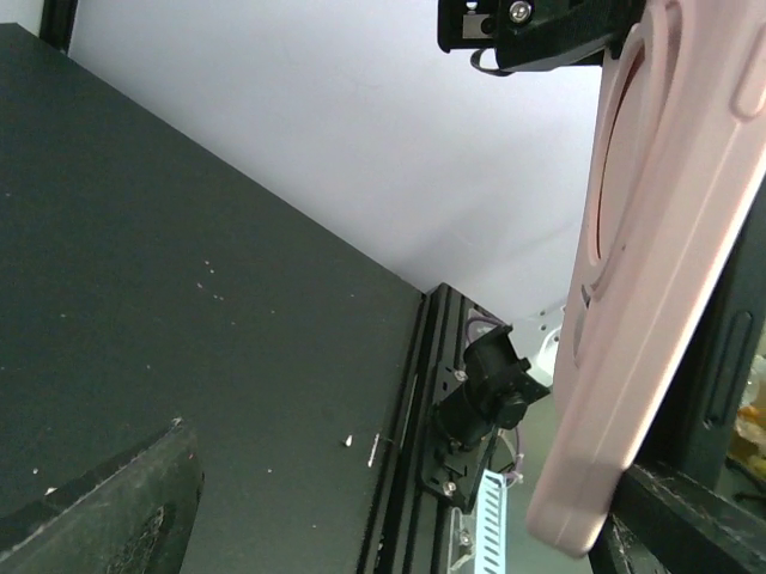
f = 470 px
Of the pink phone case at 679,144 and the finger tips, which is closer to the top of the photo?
the pink phone case at 679,144
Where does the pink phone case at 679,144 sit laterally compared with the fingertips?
4.3 centimeters right
